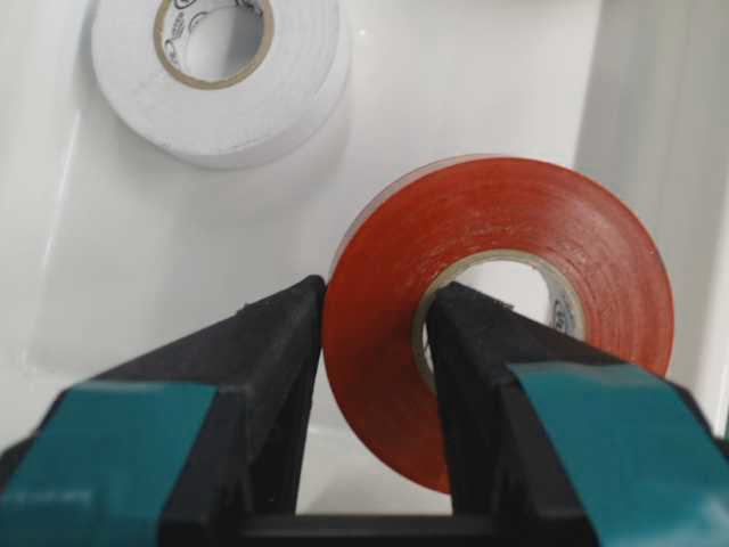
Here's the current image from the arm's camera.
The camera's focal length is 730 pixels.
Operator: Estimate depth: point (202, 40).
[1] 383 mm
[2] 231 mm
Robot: [2]
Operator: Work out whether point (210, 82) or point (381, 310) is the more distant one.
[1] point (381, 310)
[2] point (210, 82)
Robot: [2]
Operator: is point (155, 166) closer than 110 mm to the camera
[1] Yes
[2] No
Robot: [2]
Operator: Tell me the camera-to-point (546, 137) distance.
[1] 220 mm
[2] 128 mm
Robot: [1]
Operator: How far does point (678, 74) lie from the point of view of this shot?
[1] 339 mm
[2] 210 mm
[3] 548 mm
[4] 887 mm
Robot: [2]
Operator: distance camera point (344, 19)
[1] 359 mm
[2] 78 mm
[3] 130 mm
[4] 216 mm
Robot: [4]
